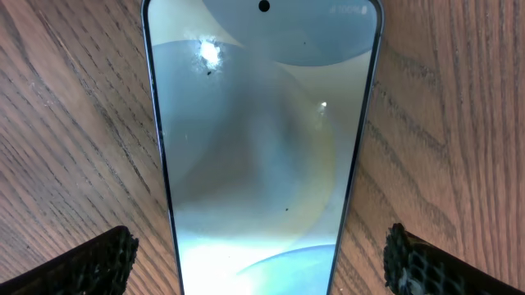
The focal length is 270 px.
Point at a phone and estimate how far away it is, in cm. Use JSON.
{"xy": [261, 65], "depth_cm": 9.1}
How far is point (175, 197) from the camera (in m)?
0.113
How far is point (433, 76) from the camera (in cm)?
10.3
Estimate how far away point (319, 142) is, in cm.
10.6
